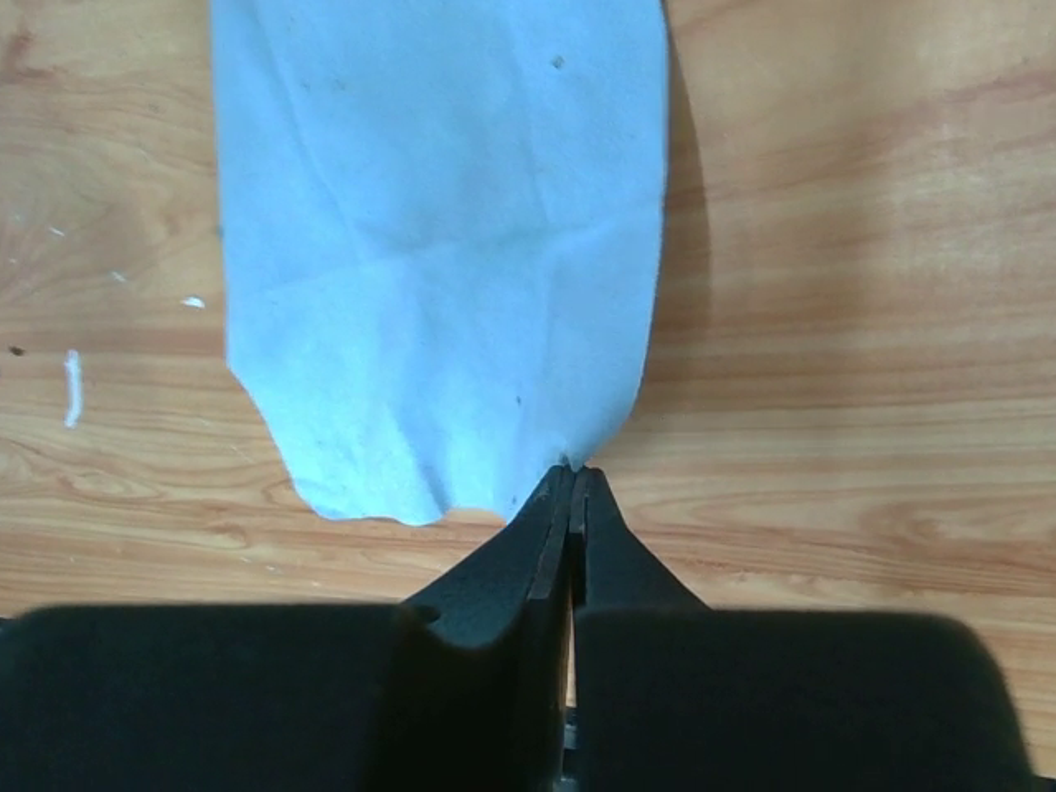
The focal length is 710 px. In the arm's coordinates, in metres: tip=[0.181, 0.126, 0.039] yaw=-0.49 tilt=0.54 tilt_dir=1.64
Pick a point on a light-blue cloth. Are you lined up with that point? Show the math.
Light-blue cloth: pixel (444, 124)
Spot straight below the gripper: (610, 436)
Offset right in the image ≈ -0.036 m
Offset up in the image ≈ 0.069 m
Image right, in the arm's axes = (cos(yaw), sin(yaw)) = (cos(-0.49), sin(-0.49)) = (0.882, -0.471)
Image up, in the arm's axes = (-sin(yaw), cos(yaw)) = (0.471, 0.882)
Move = offset right × image right + offset up × image up = -0.036 × (0.882, -0.471) + 0.069 × (0.471, 0.882) = (0.001, 0.078) m
Goal = tip + move = (0.181, 0.126) + (0.001, 0.078) = (0.182, 0.204) m
Length of the move = √(0.001² + 0.078²) = 0.078 m
Lined up (within 0.02 m)? 0.078 ≥ 0.02, so no
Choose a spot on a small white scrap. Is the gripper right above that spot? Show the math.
Small white scrap: pixel (70, 362)
Spot straight below the gripper: (610, 436)
Offset right in the image ≈ -0.181 m
Offset up in the image ≈ -0.003 m
Image right, in the arm's axes = (cos(yaw), sin(yaw)) = (cos(-0.49), sin(-0.49)) = (0.882, -0.471)
Image up, in the arm's axes = (-sin(yaw), cos(yaw)) = (0.471, 0.882)
Move = offset right × image right + offset up × image up = -0.181 × (0.882, -0.471) + (-0.003) × (0.471, 0.882) = (-0.161, 0.083) m
Goal = tip + move = (0.181, 0.126) + (-0.161, 0.083) = (0.020, 0.209) m
Length of the move = √((-0.161)² + 0.083²) = 0.181 m
Lined up (within 0.02 m)? 0.181 ≥ 0.02, so no
